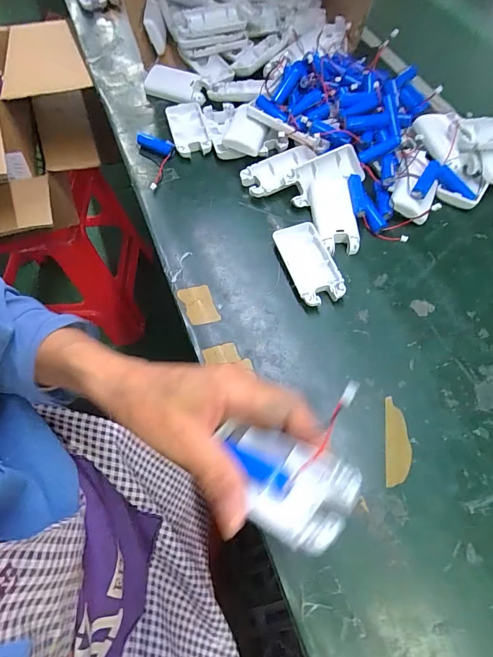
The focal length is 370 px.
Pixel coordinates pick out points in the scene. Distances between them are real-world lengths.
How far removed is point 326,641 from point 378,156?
44.3 centimetres

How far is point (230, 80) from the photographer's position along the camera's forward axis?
1.637ft

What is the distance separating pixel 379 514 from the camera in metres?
0.279

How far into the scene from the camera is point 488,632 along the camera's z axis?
0.806ft

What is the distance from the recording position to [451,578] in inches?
10.20

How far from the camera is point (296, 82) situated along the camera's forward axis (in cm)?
43.2

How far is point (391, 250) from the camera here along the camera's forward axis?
381 millimetres

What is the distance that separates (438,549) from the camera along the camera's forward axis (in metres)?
0.266

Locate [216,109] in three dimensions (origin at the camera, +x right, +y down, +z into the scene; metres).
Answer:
(-0.039, -0.282, 0.476)

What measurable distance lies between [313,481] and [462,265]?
28.9cm

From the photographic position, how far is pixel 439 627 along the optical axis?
0.814ft

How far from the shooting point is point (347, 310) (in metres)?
0.356

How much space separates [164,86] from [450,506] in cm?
58.7

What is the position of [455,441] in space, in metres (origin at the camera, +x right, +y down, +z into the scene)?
(0.169, 0.092, 0.299)

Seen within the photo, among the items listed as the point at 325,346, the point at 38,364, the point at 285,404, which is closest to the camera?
the point at 285,404

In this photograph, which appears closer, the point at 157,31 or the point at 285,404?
the point at 285,404

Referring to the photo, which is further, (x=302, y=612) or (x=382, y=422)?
(x=382, y=422)

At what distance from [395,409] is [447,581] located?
0.401ft

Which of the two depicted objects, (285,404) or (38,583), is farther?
(38,583)

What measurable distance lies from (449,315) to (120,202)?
3.235 ft

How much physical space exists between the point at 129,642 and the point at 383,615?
306 mm

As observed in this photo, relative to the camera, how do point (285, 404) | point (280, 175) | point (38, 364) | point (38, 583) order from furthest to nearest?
point (280, 175) → point (38, 364) → point (38, 583) → point (285, 404)

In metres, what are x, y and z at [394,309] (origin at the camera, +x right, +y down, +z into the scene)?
(0.142, -0.019, 0.354)
